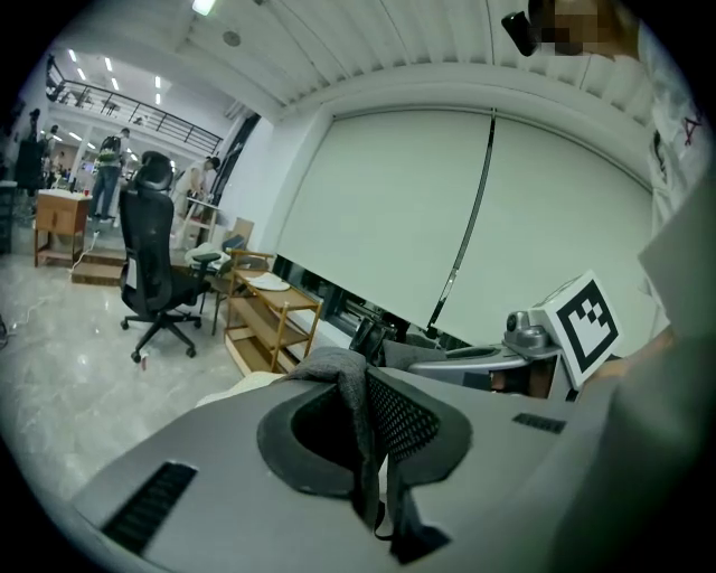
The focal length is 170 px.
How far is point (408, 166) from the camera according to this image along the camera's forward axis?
3.603 feet

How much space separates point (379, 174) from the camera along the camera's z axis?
1211mm

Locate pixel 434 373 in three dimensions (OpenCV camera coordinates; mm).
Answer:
(65, 77, 131)

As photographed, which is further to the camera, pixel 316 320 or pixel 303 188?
pixel 303 188

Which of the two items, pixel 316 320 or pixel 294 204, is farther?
pixel 294 204

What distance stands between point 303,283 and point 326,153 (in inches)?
62.56

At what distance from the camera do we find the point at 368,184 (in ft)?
4.115

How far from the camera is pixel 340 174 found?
4.606ft

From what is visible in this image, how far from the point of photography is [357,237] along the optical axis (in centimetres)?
126.7

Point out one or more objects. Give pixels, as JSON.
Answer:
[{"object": "mesh strap", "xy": [340, 379]}]

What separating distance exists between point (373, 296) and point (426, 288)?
1.210 feet

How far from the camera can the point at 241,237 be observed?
1.577m

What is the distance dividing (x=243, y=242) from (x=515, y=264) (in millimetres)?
2280

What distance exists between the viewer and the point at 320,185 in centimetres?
151.2

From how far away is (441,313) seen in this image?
0.963 m

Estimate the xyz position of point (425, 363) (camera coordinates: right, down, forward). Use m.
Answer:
(0.062, 0.074, 0.146)

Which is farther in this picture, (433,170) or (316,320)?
(433,170)

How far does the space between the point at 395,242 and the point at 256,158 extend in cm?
259.7
